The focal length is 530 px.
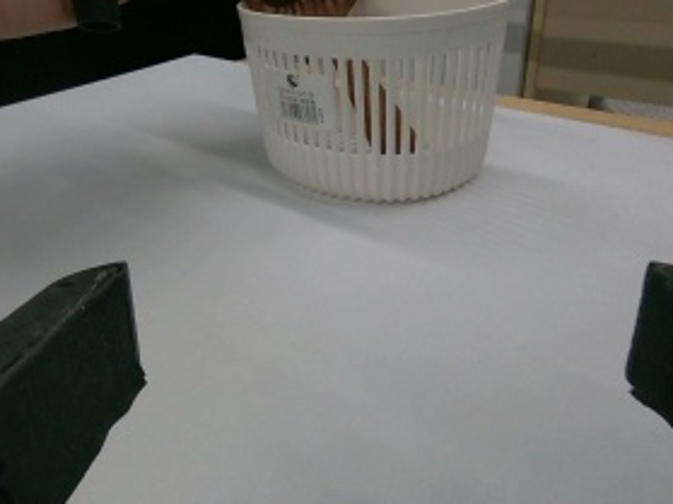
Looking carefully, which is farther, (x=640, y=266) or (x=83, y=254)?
(x=83, y=254)

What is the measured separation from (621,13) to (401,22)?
1255 millimetres

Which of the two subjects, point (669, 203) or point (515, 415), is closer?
point (515, 415)

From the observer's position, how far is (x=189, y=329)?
221mm

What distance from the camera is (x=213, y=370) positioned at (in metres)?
0.201

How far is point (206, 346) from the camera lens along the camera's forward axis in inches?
8.35

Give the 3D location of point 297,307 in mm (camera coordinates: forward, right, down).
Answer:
(230, -17, 24)

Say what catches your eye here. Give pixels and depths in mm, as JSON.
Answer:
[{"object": "brush handle", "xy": [379, 104], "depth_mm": 271}]

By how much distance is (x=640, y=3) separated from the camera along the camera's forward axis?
118.6cm

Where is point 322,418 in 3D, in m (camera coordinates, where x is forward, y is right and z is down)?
(0.179, -0.005, 0.057)

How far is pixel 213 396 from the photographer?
0.189 meters

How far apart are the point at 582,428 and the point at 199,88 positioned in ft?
1.597

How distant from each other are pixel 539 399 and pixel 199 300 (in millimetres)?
147

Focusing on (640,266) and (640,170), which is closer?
(640,266)

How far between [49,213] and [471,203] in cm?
25.3

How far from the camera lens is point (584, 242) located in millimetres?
260

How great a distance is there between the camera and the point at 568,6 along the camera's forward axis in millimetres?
1289

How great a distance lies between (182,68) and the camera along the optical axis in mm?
610
